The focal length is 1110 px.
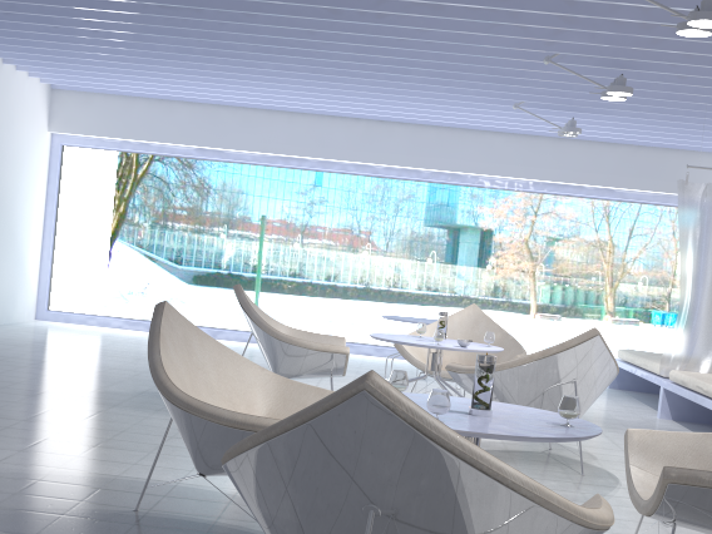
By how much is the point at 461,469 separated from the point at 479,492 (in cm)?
7

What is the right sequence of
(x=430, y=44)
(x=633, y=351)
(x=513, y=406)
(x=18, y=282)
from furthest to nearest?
1. (x=18, y=282)
2. (x=633, y=351)
3. (x=430, y=44)
4. (x=513, y=406)

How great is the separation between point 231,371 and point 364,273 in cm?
936

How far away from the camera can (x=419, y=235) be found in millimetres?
13356

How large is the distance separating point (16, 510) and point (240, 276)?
9730 millimetres

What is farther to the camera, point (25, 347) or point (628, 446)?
point (25, 347)

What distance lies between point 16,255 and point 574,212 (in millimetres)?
6389

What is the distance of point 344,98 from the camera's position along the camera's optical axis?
1053cm

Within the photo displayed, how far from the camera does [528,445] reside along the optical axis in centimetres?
649

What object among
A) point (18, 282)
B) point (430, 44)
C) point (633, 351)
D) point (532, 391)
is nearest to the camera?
point (532, 391)

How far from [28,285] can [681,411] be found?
6.70 meters

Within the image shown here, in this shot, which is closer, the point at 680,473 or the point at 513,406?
the point at 680,473

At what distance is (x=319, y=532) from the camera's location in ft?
7.60

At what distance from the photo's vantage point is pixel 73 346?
947 centimetres

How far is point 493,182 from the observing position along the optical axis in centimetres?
1168

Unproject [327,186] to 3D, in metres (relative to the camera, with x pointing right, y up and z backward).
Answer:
(-0.34, 0.96, -13.40)

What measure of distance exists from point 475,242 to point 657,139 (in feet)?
9.44

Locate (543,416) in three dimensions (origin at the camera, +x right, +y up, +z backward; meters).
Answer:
(0.60, -0.48, -3.54)

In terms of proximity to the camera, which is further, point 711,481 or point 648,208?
point 648,208

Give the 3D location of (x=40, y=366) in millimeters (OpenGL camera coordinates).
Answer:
(-2236, -707, -7828)

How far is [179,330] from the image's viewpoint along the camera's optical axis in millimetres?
3906

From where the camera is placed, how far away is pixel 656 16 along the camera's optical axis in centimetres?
625

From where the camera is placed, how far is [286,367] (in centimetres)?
659
